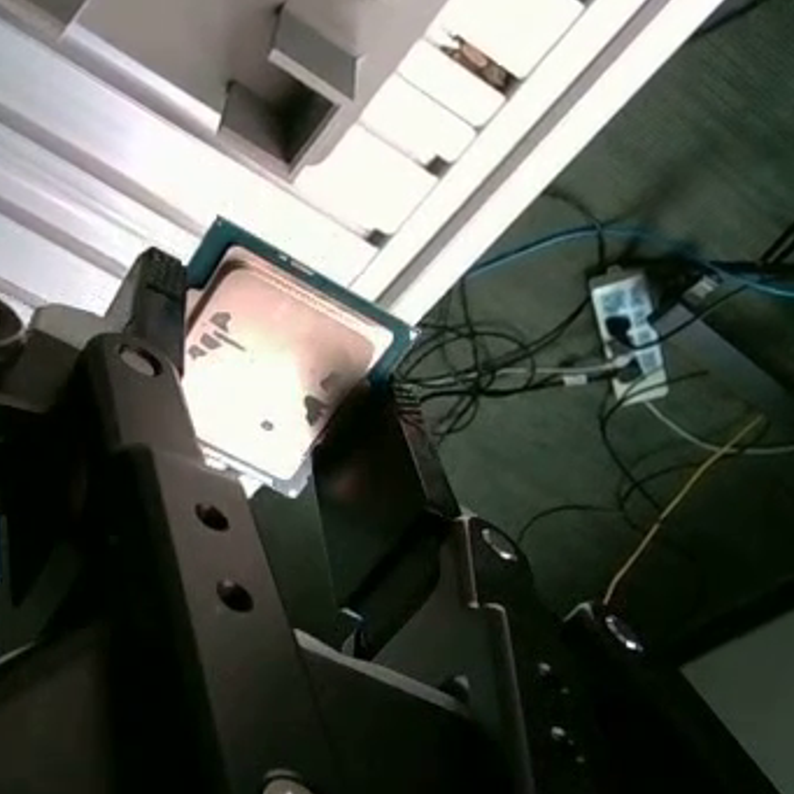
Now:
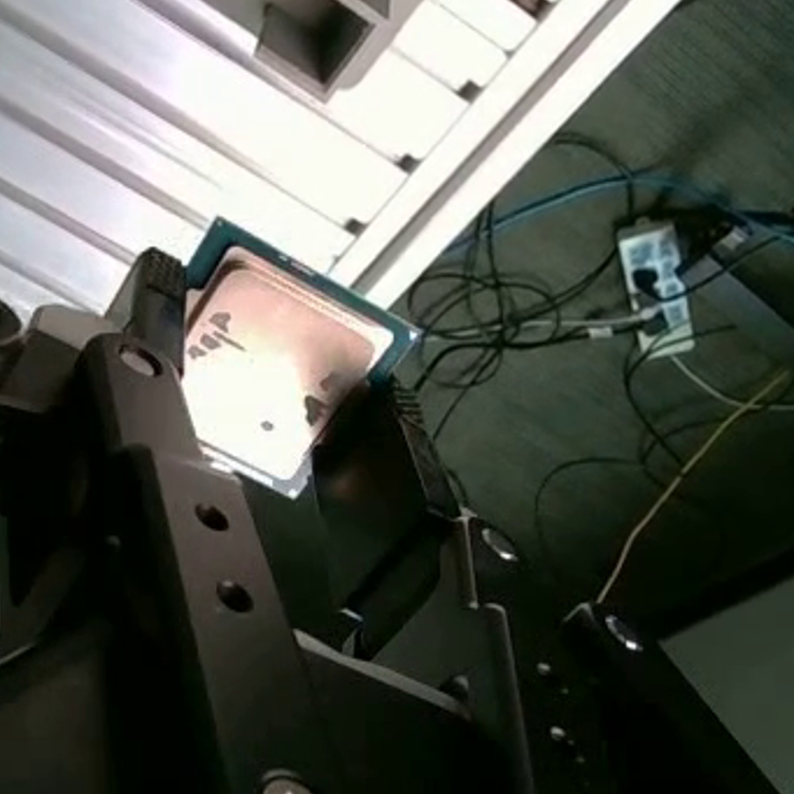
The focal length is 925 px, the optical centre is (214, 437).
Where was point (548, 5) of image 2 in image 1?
[516, 82]
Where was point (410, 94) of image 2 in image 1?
[378, 169]
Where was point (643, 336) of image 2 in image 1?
[618, 383]
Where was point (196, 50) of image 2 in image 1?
[158, 126]
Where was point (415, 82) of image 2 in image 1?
[383, 157]
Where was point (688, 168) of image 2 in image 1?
[655, 218]
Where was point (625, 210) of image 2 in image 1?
[596, 260]
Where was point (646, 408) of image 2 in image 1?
[622, 454]
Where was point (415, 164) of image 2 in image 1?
[385, 239]
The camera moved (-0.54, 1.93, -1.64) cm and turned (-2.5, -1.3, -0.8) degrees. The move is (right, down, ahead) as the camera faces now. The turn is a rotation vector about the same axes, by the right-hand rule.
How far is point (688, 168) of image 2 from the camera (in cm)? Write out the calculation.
Match in image 1: (655, 218)
Lens distortion: small
Corrected for the turn = (655, 218) rotated by (2.5, 1.3, 0.8) degrees = (690, 179)
Parallax in y = 179 - 168 = 11 px
Pixels from centre = 179 - 437 = -258 px
Depth = (focal length * move down - pixels from centre * move ahead) / parallax = (925 * 1.93 - (-258) * (-1.64)) / 11 = (1785.25 - 423.12) / 11 = 1362.13 / 11 = 123.8 cm
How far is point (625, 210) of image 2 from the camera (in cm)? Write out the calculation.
Match in image 1: (596, 260)
Lens distortion: small
Corrected for the turn = (596, 260) rotated by (2.5, 1.3, 0.8) degrees = (627, 221)
Parallax in y = 221 - 210 = 11 px
Pixels from centre = 221 - 437 = -216 px
Depth = (focal length * move down - pixels from centre * move ahead) / parallax = (925 * 1.93 - (-216) * (-1.64)) / 11 = (1785.25 - 354.24) / 11 = 1431.01 / 11 = 130.1 cm
